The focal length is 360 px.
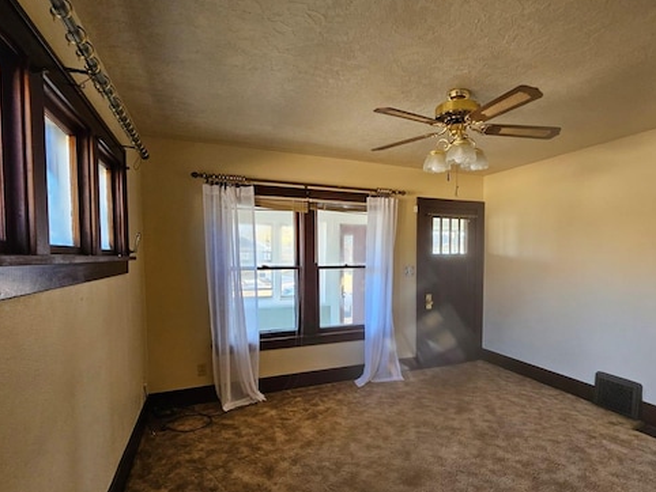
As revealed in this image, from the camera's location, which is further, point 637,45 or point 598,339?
point 598,339

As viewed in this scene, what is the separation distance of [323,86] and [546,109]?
1604mm

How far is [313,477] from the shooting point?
2245mm

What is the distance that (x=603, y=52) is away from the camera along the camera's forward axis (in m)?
1.83

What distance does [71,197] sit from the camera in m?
1.94

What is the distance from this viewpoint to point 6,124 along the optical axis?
126cm

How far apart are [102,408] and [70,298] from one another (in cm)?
74

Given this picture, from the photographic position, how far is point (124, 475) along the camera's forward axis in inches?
89.1

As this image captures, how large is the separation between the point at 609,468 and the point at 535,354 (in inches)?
71.2

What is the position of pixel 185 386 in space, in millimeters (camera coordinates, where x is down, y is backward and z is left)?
(1349, -3481, 1329)

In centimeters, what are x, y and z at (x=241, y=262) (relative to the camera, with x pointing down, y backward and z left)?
(18, -353, 80)

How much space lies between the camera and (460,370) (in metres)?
4.28

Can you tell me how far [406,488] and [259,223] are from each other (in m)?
2.65

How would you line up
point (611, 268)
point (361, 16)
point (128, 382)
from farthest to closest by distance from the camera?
1. point (611, 268)
2. point (128, 382)
3. point (361, 16)

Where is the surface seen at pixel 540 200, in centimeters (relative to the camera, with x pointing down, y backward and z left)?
(-50, -394, -240)

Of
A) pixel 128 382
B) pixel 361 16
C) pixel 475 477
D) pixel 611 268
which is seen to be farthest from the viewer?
pixel 611 268

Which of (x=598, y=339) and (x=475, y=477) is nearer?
(x=475, y=477)

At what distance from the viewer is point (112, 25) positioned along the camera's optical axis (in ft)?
6.06

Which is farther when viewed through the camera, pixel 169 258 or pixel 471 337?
pixel 471 337

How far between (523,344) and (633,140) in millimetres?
2359

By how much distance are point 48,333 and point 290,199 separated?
8.68 ft

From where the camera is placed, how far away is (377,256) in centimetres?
399

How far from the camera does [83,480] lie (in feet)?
5.29
